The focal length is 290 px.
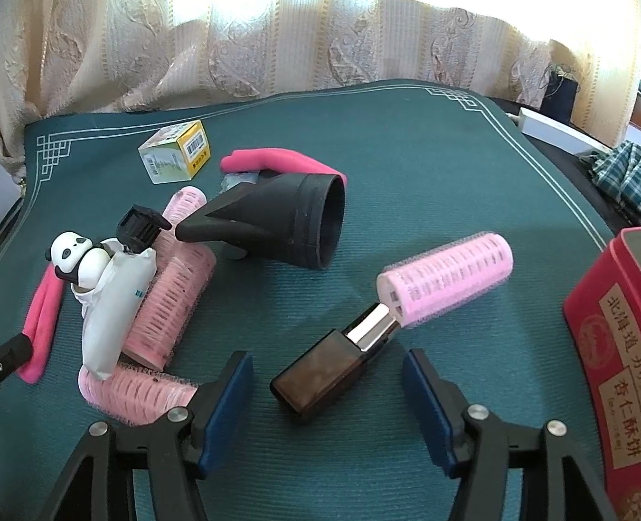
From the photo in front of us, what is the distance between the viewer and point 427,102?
1.060ft

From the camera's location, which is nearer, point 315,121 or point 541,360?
point 541,360

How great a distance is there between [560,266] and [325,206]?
161mm

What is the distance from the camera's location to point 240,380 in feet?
0.317

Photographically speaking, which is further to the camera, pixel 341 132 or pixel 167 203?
pixel 341 132

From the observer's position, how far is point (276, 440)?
4.05 inches

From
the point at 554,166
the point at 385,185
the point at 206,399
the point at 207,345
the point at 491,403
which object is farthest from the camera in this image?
the point at 554,166

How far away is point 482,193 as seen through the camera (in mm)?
201

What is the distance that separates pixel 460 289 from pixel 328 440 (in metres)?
0.087

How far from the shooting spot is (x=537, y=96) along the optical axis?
380 mm

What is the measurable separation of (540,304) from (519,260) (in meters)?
0.034

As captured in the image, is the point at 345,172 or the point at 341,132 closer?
the point at 345,172

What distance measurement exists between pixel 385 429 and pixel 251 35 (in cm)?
42.9

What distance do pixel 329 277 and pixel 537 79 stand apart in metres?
0.568

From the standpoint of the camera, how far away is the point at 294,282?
0.157m

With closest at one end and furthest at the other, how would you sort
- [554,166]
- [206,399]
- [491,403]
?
[206,399]
[491,403]
[554,166]

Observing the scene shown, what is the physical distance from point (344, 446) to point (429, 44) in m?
0.508

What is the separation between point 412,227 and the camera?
0.178m

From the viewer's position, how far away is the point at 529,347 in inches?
4.57

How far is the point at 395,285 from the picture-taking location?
116 mm

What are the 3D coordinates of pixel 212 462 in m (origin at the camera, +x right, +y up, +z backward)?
(-0.029, -0.053, -0.060)

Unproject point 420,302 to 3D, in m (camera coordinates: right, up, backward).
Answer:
(0.042, -0.017, -0.116)

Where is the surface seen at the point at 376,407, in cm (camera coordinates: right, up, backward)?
(2.3, -6.1, -10.9)
